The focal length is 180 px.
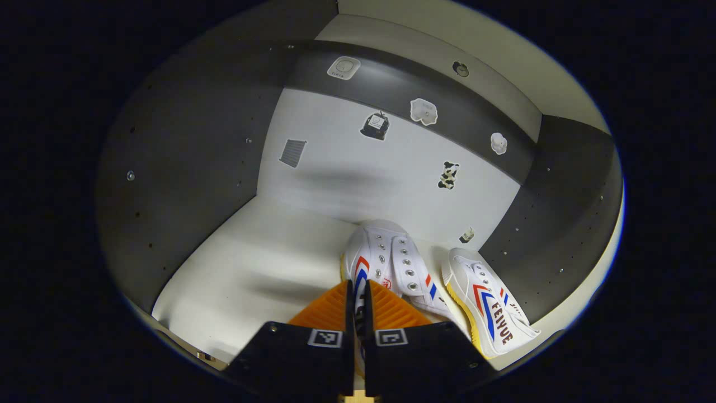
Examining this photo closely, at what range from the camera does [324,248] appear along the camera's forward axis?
0.218m

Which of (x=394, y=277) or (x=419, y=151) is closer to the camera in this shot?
(x=394, y=277)

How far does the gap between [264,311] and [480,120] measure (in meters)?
0.380

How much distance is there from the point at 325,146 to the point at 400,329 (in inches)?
9.18

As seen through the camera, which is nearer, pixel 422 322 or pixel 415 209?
pixel 422 322

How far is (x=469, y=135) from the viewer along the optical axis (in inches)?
8.39

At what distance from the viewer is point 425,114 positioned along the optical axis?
0.658 ft

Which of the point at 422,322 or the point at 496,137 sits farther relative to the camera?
the point at 496,137

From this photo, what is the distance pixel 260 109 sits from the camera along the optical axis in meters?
0.165

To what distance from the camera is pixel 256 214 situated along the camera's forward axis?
229mm

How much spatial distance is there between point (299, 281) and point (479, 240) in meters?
0.355

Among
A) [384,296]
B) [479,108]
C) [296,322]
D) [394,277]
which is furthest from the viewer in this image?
[479,108]

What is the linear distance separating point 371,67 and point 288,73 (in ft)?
0.368

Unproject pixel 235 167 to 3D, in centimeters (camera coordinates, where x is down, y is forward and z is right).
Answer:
(-4.7, 17.1, -14.3)

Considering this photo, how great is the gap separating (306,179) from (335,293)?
18.6 centimetres

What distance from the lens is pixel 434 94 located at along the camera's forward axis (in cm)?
18.4

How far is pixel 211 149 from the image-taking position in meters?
0.114

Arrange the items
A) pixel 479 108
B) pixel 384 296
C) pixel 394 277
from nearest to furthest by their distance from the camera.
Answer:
pixel 384 296
pixel 394 277
pixel 479 108

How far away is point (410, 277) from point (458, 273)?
97 mm

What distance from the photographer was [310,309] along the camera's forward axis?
0.293ft

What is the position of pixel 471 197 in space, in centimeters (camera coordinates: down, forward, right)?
(-0.9, 25.6, 19.3)

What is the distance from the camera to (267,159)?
0.764ft

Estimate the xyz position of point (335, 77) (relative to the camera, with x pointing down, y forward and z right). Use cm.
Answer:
(-18.4, 17.7, -2.8)
